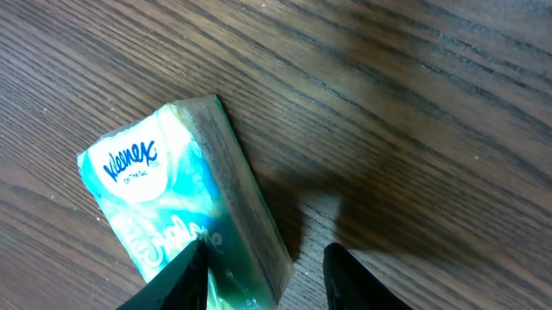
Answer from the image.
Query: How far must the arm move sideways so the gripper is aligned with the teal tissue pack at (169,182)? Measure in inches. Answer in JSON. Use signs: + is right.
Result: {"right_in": -1.3}
